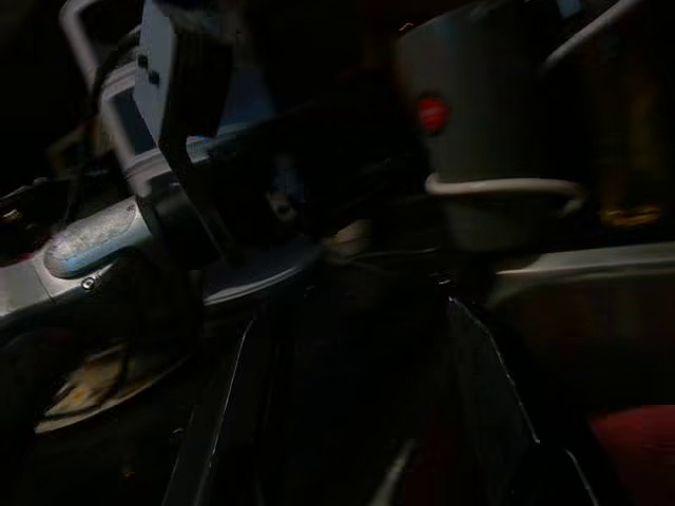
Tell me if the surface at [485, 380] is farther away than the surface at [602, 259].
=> No.
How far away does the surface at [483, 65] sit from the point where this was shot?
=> 0.397 meters.
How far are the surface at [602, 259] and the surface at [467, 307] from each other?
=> 0.367 meters.
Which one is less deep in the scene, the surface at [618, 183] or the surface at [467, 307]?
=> The surface at [467, 307].
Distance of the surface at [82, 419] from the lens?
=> 0.362 meters.
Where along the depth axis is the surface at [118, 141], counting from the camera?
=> 0.546 meters.
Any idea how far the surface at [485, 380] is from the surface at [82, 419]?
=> 0.389 meters.
